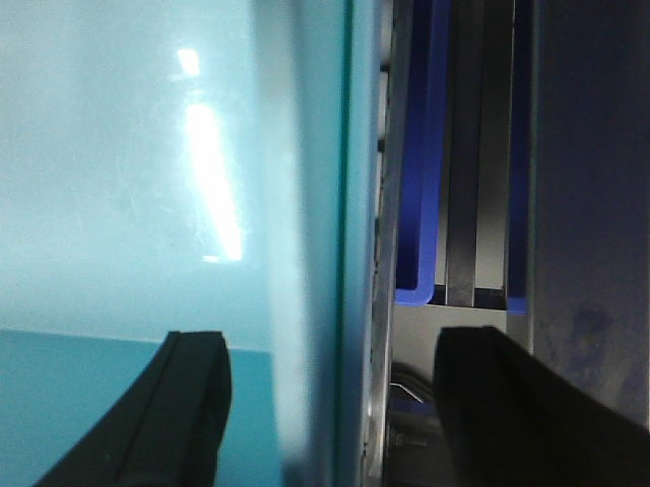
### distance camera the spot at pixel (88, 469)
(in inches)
2.7 in

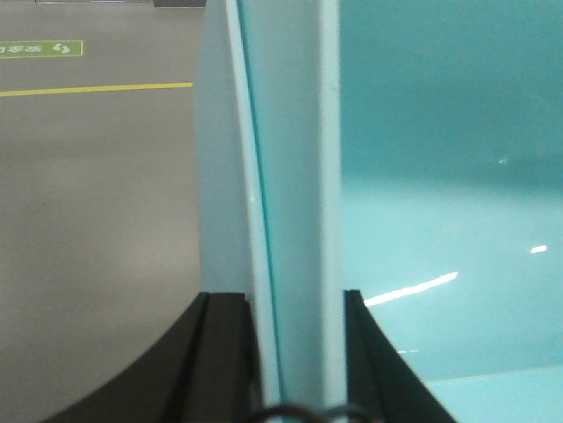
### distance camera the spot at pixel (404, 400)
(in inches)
2.8 in

